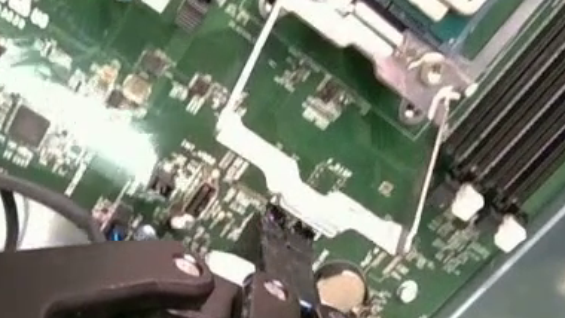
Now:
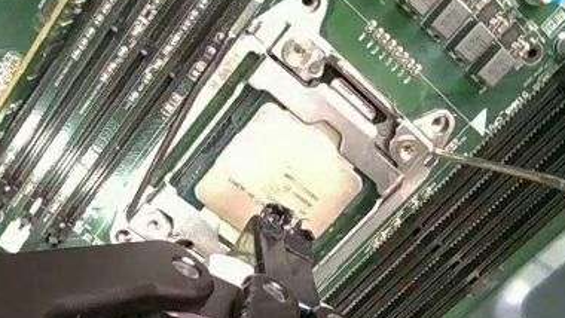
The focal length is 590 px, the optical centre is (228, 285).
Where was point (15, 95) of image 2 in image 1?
out of view
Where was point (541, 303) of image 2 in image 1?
out of view
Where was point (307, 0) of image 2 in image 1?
out of view
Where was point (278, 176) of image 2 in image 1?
out of view
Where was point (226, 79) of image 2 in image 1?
out of view
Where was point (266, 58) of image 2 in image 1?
out of view
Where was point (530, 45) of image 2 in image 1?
out of view
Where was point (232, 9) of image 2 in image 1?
out of view
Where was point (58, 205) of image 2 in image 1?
out of view
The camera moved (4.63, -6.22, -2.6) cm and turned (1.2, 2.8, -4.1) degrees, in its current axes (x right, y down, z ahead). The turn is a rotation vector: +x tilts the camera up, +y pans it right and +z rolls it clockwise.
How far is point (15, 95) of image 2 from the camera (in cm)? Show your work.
Match in image 1: out of view, so can't triangulate
Estimated depth ≈ 17.6 cm
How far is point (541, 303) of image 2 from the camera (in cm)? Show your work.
Match in image 1: out of view, so can't triangulate
Estimated depth ≈ 20.3 cm
